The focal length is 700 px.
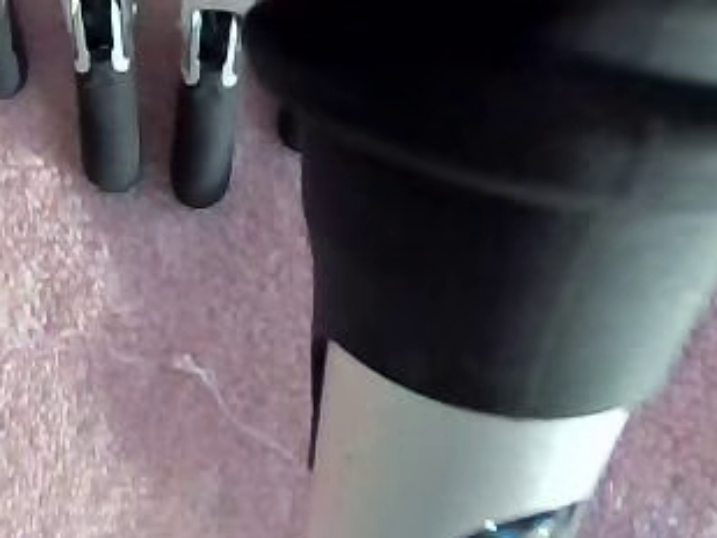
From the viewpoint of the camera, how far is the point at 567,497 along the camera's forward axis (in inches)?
2.93

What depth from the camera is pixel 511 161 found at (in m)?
0.049

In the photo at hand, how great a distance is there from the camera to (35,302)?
0.563 feet

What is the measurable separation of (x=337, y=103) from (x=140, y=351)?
13.9 cm

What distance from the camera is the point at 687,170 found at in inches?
1.94

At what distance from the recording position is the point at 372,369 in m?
0.064

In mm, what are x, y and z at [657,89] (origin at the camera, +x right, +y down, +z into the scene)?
(19, -12, 48)

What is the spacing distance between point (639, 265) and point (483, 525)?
0.036 m

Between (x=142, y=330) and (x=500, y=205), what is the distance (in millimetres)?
141

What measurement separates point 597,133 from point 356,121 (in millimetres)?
16

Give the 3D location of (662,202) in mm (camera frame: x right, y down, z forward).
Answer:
(20, -5, 51)

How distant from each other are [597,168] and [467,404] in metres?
0.027

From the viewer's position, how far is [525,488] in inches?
2.81

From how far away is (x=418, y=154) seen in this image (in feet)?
0.166

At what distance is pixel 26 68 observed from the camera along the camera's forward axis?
16.0cm

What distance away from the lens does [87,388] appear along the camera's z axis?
174mm

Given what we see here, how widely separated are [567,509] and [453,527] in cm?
1.5

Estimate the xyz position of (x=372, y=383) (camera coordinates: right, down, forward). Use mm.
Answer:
(1, 11, 68)
